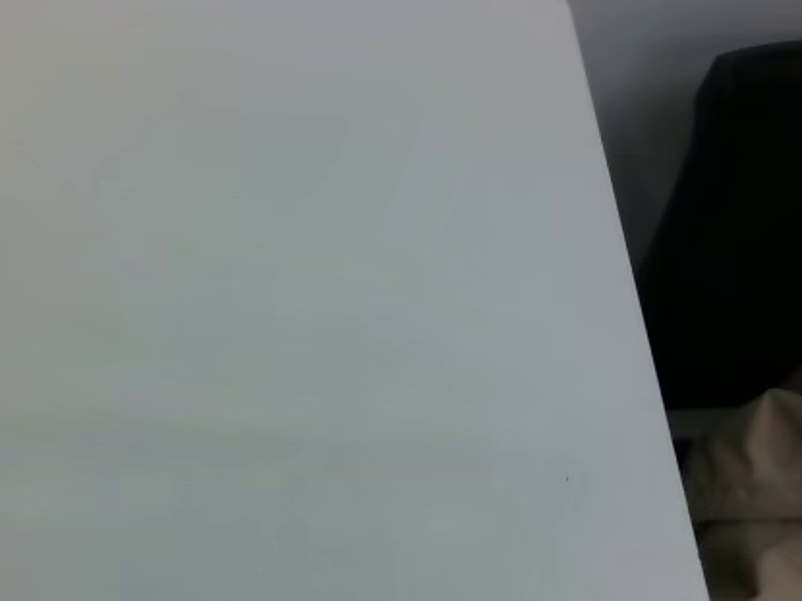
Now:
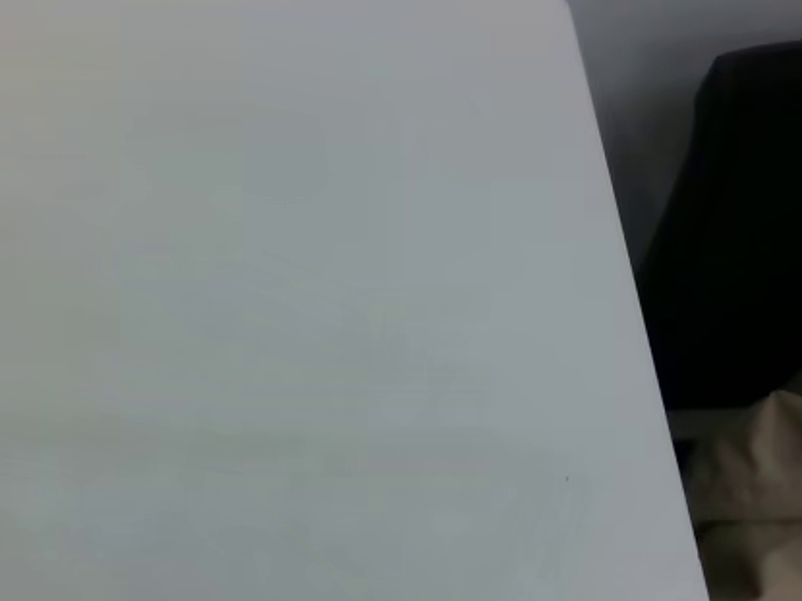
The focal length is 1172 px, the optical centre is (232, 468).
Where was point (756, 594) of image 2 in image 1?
[754, 592]
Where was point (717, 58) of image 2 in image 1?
[717, 59]
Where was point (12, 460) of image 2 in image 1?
[13, 459]
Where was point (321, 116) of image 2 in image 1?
[321, 116]
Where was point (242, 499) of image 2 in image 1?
[242, 498]
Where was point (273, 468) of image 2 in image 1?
[273, 467]
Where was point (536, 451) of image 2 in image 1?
[535, 450]
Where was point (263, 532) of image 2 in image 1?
[263, 531]
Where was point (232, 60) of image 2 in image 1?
[233, 60]
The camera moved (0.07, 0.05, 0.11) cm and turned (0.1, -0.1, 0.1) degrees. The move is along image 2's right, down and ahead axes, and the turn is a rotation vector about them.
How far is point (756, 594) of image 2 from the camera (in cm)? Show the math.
In image 1: (754, 592)
Lens distortion: small
Without the rotation = (754, 592) rotated by (-0.1, 0.1, -0.1) degrees = (757, 593)
Parallax in x = 757 − 756 = 1 px, too small to triangulate
Estimated depth ≈ 72.4 cm
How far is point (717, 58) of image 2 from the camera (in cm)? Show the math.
In image 1: (717, 59)
Lens distortion: small
Without the rotation = (717, 59) rotated by (-0.1, 0.1, -0.1) degrees = (718, 60)
Parallax in y = 60 − 58 = 2 px, too small to triangulate
Estimated depth ≈ 85.6 cm
